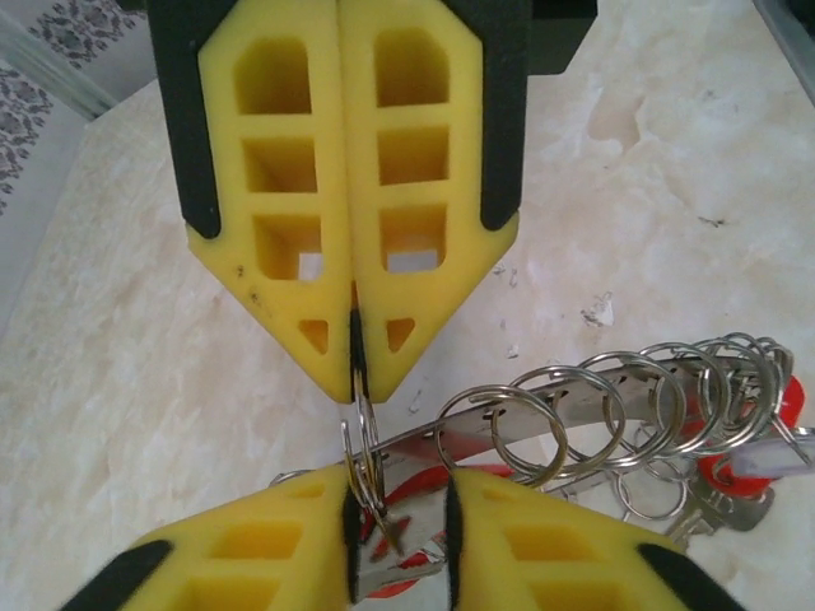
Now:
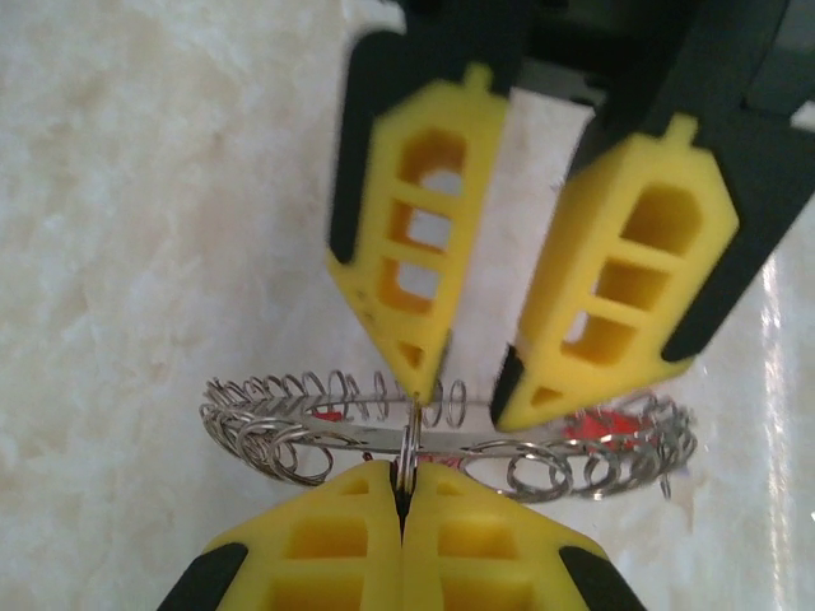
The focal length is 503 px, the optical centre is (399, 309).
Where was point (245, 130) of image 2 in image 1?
hidden
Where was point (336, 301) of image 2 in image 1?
[312, 426]
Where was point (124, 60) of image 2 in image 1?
[153, 259]
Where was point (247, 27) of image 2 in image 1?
hidden
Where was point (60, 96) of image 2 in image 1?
[108, 298]
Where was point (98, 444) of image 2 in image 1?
out of view
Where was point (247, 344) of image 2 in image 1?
[235, 486]
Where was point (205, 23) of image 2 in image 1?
hidden
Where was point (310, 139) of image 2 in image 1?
hidden
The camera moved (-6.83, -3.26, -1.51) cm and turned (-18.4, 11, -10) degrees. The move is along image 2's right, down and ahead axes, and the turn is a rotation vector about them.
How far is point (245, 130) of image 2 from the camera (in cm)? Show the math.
Match in image 1: hidden, so can't triangulate
Depth by eye ≈ 32.2 cm
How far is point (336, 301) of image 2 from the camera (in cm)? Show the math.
Match in image 1: (312, 426)
Lens distortion: small
Without the rotation = (312, 426) rotated by (18.4, -11, 10) degrees = (204, 238)
Disparity in x = 204 - 336 = -132 px
Pixels from centre = 204 - 399 = -195 px
Depth = (focal length × move right - pixels from centre × move ahead) / disparity = (503 × (-6.83) - (-195) × (-1.51)) / (-132) = (-3435.49 - 294.45) / (-132) = -3729.94 / (-132) = 28.3 cm
